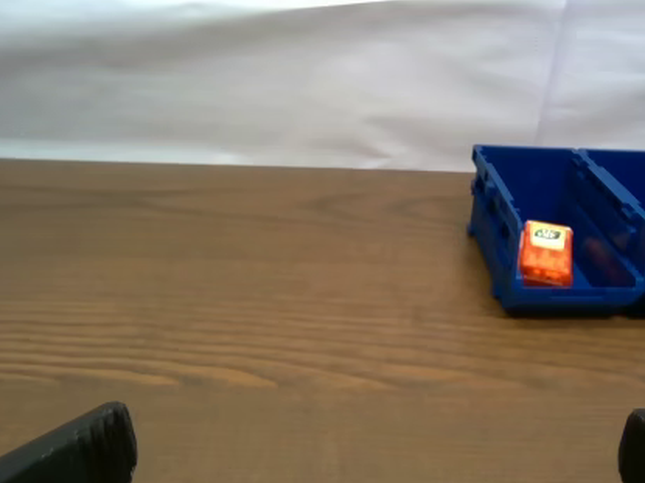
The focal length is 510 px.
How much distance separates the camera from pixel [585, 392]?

31 centimetres.

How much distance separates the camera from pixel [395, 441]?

29 centimetres.

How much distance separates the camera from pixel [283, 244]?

47 centimetres.

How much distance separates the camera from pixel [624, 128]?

56 centimetres.

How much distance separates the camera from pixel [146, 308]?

40 centimetres.

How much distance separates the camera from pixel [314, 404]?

31 centimetres.

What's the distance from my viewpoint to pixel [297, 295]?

41 centimetres.

